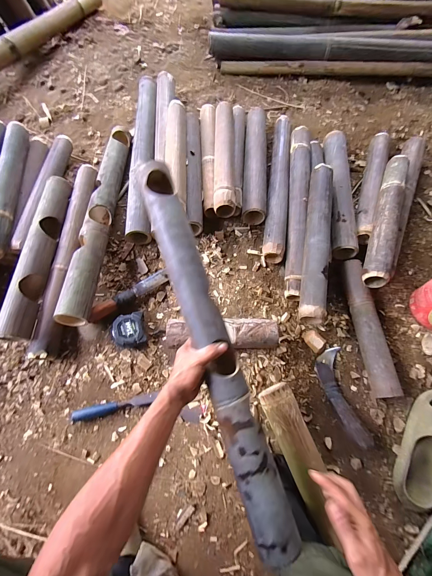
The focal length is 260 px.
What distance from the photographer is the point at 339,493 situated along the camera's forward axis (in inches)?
15.94

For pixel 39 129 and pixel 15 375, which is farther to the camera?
pixel 39 129

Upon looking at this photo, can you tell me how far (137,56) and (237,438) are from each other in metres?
1.528

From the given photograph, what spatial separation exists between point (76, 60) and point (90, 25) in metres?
0.260

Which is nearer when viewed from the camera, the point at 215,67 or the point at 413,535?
the point at 413,535

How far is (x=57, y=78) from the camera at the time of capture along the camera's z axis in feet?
3.638

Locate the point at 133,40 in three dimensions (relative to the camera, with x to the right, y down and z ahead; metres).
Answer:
(-0.381, -1.149, 1.203)

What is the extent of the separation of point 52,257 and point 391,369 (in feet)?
2.932

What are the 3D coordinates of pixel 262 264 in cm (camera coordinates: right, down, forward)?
(13.6, -6.7, 75.6)

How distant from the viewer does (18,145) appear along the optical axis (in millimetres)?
819

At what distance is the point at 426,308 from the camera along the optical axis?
0.650 metres

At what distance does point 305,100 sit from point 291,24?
35.6 cm

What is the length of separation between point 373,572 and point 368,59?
149.2 cm

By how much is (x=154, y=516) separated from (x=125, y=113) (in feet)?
4.249

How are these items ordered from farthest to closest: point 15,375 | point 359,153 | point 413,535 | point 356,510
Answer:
1. point 359,153
2. point 15,375
3. point 413,535
4. point 356,510

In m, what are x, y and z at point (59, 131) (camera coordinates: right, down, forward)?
(-0.590, -0.590, 0.981)

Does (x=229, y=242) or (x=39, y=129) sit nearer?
(x=229, y=242)

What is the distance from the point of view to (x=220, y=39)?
103.9 cm

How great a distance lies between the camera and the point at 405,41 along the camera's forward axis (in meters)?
0.979

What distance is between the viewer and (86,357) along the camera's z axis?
667 mm

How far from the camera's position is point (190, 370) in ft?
1.421

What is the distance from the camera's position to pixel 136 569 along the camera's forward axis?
46.4 centimetres

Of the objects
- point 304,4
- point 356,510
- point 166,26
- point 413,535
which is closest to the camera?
point 356,510
